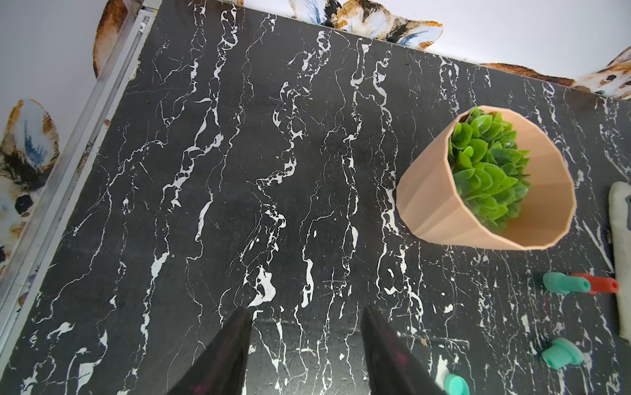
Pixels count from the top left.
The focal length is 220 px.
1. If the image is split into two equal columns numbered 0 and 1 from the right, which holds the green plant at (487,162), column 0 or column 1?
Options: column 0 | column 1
column 0
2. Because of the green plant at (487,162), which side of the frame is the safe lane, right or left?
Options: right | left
left
